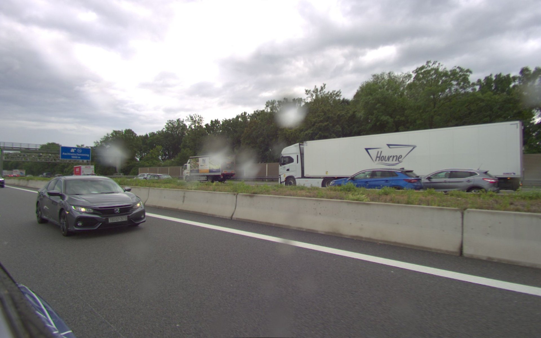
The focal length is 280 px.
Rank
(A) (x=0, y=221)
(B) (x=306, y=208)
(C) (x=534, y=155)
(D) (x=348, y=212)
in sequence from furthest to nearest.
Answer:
(C) (x=534, y=155), (A) (x=0, y=221), (B) (x=306, y=208), (D) (x=348, y=212)

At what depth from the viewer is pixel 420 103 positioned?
31296 mm

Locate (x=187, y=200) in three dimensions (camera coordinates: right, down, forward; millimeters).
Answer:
(-2998, 1191, 10721)

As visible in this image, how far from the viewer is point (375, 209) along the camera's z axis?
6013 millimetres

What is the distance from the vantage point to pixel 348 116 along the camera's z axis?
40944mm

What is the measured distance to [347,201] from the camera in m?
6.49

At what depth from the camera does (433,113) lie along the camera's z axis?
1152 inches

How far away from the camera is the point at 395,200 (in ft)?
22.6

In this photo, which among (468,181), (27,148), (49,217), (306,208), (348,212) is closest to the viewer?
(348,212)

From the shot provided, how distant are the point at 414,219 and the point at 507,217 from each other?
1.39m

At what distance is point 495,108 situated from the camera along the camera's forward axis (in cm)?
3313

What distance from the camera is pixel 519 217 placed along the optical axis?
4.52 m

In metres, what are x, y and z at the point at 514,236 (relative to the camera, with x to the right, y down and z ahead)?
(3.99, 1.07, 4.52)

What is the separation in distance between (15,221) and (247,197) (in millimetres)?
7382

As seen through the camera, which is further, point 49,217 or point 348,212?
point 49,217

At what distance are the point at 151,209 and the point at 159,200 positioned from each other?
1.79ft

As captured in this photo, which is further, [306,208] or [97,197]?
[97,197]

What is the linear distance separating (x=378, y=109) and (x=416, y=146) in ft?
63.5

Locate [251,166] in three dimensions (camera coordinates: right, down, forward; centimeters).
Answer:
(-240, -28, 4672)

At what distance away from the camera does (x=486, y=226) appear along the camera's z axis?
4.79 m

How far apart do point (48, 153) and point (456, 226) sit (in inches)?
3528

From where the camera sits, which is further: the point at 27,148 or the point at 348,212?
the point at 27,148

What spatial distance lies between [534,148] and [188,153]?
2737 inches
